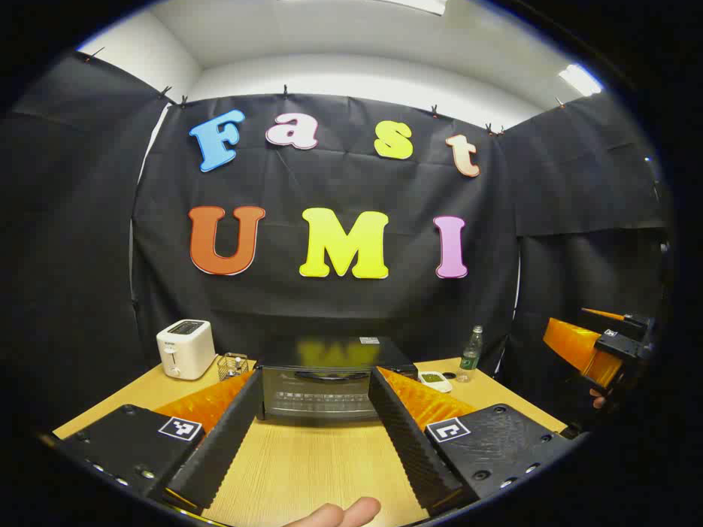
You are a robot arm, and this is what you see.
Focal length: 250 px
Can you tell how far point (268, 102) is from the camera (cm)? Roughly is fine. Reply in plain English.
Approximately 82 cm.

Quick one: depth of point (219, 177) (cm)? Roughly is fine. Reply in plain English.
Depth: 77 cm.

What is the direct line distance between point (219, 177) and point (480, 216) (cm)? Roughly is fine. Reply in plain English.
Best guess: 108 cm.

